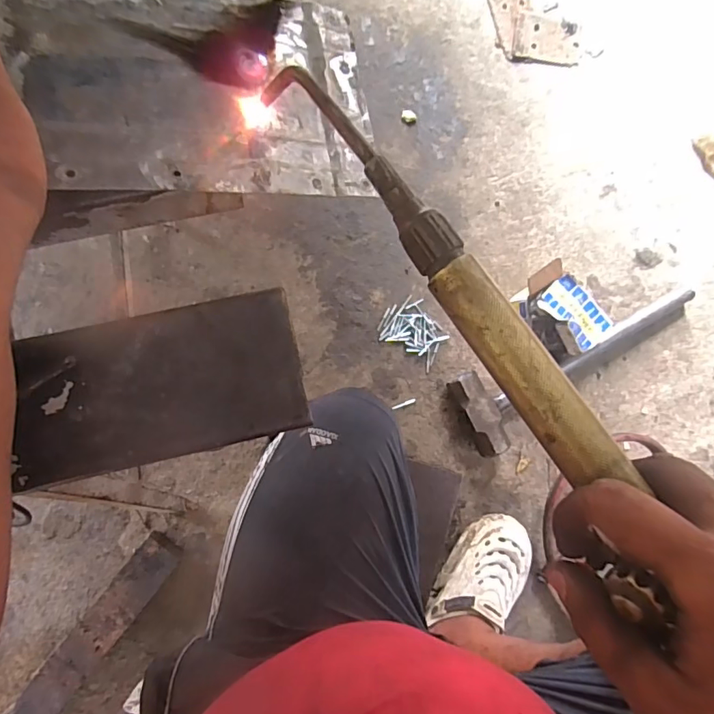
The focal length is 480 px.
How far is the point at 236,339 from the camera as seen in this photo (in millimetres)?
312

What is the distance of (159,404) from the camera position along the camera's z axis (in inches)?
11.95

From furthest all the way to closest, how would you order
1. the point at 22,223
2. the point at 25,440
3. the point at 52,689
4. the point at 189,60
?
the point at 52,689
the point at 189,60
the point at 25,440
the point at 22,223

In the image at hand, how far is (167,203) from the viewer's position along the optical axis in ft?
1.105

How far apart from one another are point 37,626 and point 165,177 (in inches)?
31.13

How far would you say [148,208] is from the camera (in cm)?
33.5

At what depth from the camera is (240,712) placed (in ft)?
1.122

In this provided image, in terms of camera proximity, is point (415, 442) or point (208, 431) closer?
point (208, 431)

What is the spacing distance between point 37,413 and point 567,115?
3.262ft

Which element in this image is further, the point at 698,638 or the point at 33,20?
the point at 33,20

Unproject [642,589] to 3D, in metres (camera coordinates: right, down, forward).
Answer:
(0.114, 0.094, 0.196)

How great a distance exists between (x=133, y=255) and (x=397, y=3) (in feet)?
2.188

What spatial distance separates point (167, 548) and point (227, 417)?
54.9cm

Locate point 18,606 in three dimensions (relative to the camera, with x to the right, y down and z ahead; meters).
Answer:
(-0.546, 0.402, 0.701)

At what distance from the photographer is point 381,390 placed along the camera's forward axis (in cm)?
84.9

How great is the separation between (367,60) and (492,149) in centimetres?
27.9

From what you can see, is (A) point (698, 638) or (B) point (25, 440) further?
(B) point (25, 440)

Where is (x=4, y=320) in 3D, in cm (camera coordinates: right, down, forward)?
(-19.3, -2.0, 24.6)

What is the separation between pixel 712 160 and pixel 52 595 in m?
1.385

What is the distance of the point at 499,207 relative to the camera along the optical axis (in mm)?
905

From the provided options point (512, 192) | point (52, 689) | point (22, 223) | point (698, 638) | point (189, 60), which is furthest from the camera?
point (512, 192)

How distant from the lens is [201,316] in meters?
0.314

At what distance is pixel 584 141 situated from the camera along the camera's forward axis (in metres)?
0.935
